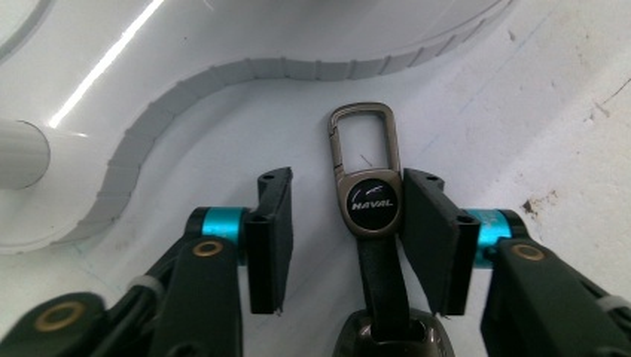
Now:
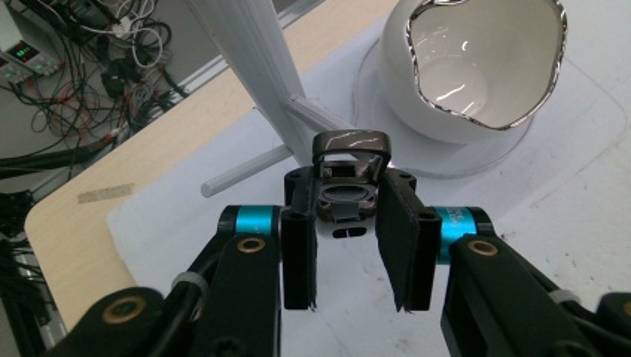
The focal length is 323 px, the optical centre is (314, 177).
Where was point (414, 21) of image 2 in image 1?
out of view
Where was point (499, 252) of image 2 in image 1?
on the gripper
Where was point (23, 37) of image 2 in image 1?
out of view
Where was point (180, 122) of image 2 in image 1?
out of view
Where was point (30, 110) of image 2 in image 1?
out of view
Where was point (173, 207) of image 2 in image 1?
out of view
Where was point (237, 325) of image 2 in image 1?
on the gripper
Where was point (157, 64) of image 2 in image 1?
out of view
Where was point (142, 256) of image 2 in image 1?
out of view
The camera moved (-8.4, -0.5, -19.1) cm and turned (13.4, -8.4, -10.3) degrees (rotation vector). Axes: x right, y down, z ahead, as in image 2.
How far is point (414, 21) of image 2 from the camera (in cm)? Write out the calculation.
Match in image 1: out of view, so can't triangulate
Depth ~ 21.9 cm
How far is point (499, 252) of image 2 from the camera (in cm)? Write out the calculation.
Match in image 1: it moves with the camera, so can't triangulate
Depth ~ 6.8 cm
